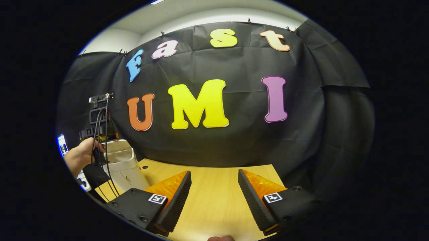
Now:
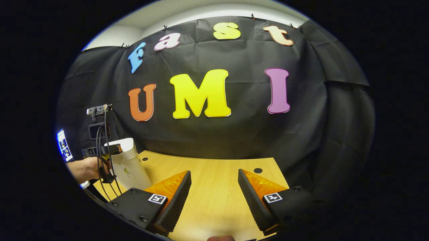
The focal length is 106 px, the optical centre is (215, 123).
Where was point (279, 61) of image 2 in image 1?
[275, 68]
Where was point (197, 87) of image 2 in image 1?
[195, 97]
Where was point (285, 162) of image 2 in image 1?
[283, 168]
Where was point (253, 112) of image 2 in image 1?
[251, 122]
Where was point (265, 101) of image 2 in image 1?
[262, 110]
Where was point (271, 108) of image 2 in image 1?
[268, 118]
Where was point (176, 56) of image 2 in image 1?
[173, 65]
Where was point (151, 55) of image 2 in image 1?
[149, 64]
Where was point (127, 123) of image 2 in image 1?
[127, 132]
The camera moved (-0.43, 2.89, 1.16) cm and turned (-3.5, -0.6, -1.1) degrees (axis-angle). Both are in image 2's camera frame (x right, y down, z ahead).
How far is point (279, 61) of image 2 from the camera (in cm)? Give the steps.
In image 1: (275, 68)
Lens distortion: too large to triangulate
Depth by eye ~ 46.2 cm
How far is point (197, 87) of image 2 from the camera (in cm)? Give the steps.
In image 1: (195, 97)
Lens distortion: too large to triangulate
Depth by eye ~ 59.7 cm
